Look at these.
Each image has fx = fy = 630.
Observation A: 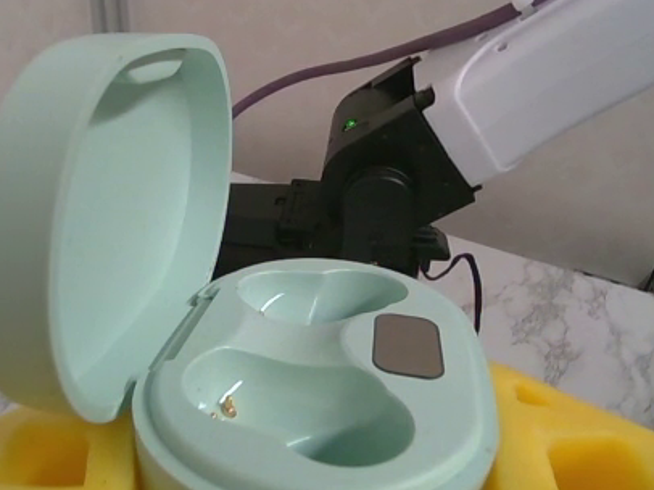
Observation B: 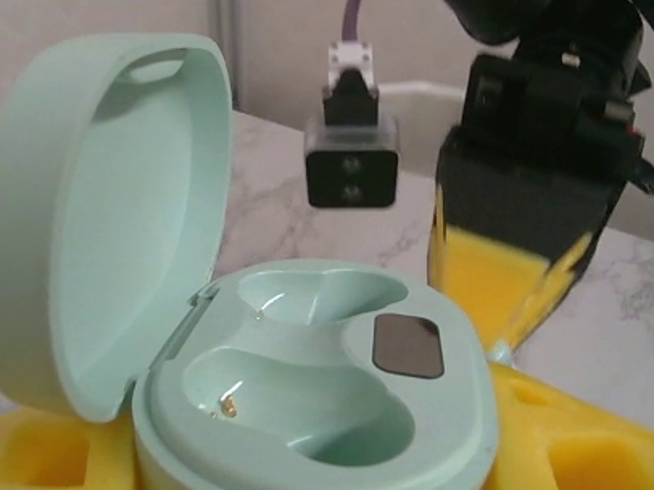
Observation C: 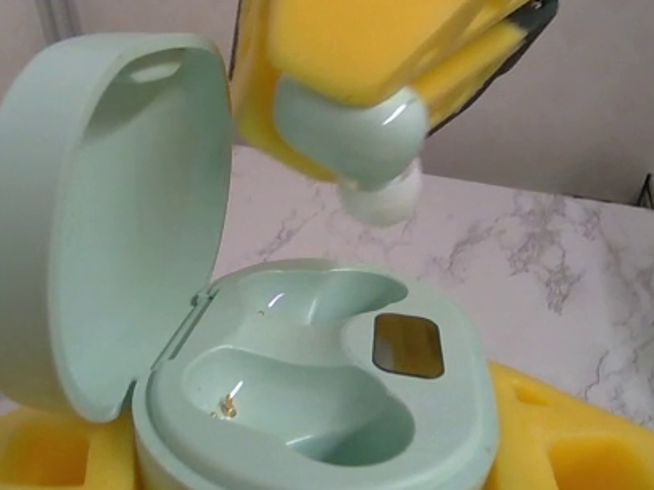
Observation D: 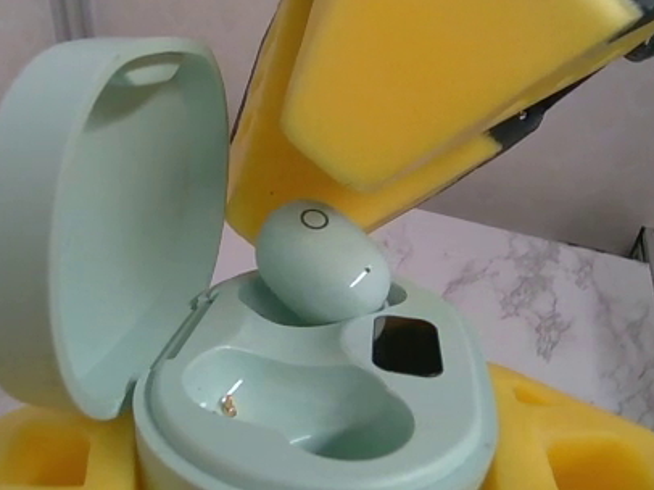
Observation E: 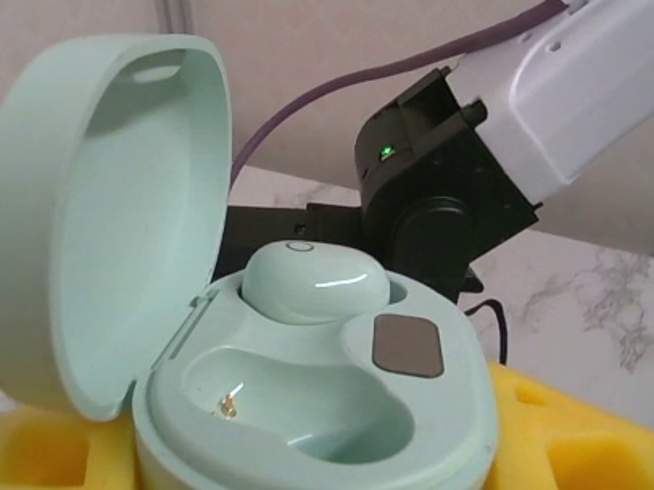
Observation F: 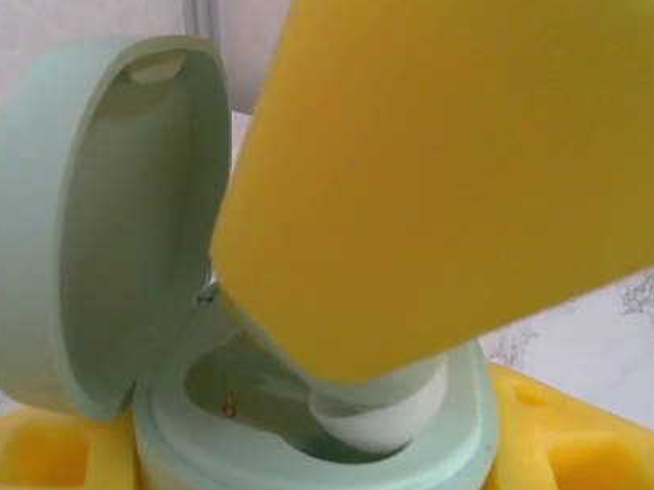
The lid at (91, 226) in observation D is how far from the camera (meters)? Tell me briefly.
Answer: Roughly 0.072 m from the viewpoint.
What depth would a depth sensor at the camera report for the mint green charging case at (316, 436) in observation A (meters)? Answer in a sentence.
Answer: I'd say 0.070 m.
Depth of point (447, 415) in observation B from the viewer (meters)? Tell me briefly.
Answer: Looks like 0.065 m.
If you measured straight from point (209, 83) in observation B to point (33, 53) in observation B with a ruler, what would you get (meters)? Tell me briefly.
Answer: About 0.622 m apart.
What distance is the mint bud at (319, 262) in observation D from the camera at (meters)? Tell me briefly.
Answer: Around 0.084 m.
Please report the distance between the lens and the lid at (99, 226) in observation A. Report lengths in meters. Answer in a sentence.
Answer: The depth is 0.074 m.
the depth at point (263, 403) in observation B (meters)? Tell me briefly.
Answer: Estimated at 0.072 m.
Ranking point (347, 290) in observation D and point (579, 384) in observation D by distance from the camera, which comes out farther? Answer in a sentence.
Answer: I'd go with point (579, 384) in observation D.
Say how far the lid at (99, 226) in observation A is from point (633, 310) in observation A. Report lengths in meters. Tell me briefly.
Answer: About 0.672 m apart.
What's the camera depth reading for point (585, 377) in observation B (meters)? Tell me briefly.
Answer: Looks like 0.530 m.
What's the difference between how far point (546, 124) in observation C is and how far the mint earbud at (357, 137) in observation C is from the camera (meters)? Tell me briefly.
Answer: 0.623 m behind.
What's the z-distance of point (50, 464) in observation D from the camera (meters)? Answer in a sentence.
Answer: Point (50, 464) in observation D sits about 0.069 m away.
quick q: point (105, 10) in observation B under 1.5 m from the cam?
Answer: yes
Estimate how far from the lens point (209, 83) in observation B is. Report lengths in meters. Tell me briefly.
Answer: Maybe 0.089 m.
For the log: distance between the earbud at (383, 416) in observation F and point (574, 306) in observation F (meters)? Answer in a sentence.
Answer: It comes to 0.539 m.
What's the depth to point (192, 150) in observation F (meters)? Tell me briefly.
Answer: Roughly 0.099 m from the viewpoint.
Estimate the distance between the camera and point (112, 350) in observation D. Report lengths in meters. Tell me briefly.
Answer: Around 0.074 m.
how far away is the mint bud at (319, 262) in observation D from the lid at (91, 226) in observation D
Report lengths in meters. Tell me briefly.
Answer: Estimated: 0.029 m.
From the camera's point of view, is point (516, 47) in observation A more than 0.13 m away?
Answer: yes
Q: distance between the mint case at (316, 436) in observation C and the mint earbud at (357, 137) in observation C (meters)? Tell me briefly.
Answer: approx 0.036 m
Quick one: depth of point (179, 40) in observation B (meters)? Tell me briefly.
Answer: Looks like 0.072 m.
